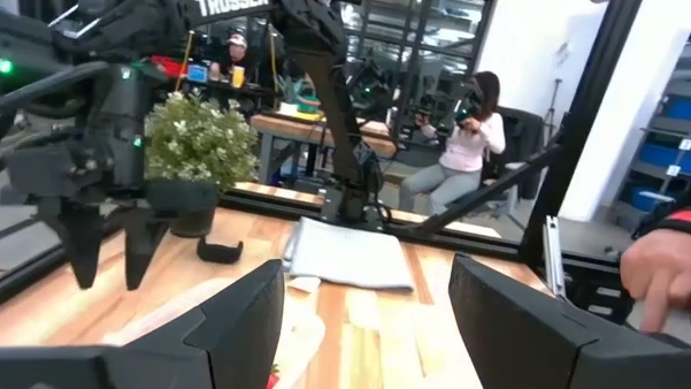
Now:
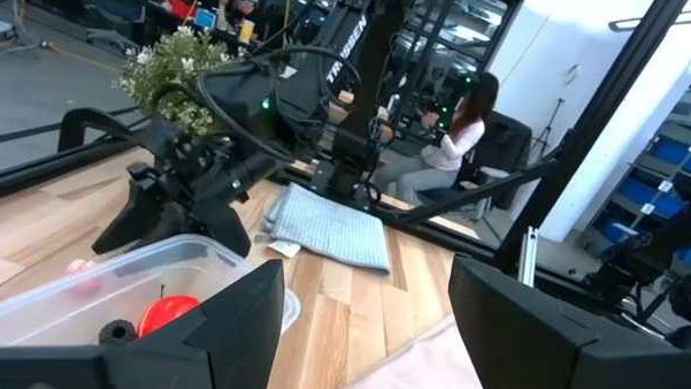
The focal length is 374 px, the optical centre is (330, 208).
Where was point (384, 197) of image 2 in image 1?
[396, 213]
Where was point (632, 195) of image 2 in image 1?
[654, 159]
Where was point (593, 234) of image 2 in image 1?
[622, 207]
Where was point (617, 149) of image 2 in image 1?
[627, 116]
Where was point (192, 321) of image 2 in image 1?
on the gripper
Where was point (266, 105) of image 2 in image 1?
moved
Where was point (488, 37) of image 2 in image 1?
[472, 34]
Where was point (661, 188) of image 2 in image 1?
[683, 147]
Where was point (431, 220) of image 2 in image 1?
[448, 227]
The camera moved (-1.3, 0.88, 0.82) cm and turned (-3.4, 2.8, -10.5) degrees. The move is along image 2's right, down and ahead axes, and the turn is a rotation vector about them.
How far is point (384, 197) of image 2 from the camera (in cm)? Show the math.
In image 1: (396, 213)
Lens distortion: small
With the camera's turn undone = (396, 213) rotated by (3.4, -2.8, 10.5) degrees = (377, 201)
Parallax in x = 377 − 384 = -7 px, too small to triangulate
Depth ≈ 85.1 cm
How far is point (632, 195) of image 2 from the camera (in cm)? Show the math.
In image 1: (654, 159)
Lens distortion: small
With the camera's turn undone = (654, 159) rotated by (3.4, -2.8, 10.5) degrees = (630, 195)
Parallax in x = 630 − 632 = -2 px, too small to triangulate
Depth ≈ 406.6 cm
